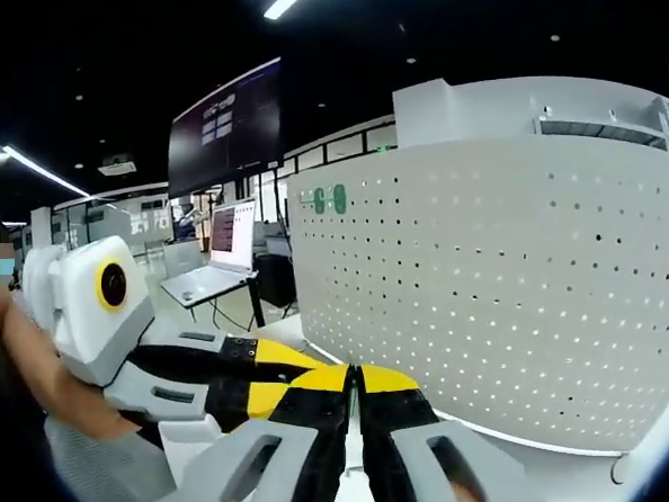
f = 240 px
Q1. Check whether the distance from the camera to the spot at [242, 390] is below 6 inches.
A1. Yes

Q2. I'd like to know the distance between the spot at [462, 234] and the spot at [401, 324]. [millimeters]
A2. ~151 millimeters

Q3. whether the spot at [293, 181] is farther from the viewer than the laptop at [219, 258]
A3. No

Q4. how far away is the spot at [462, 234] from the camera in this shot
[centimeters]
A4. ~22.2 centimeters

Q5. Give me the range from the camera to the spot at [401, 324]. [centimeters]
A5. ~30.6 centimeters

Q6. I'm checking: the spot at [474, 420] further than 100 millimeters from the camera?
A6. Yes

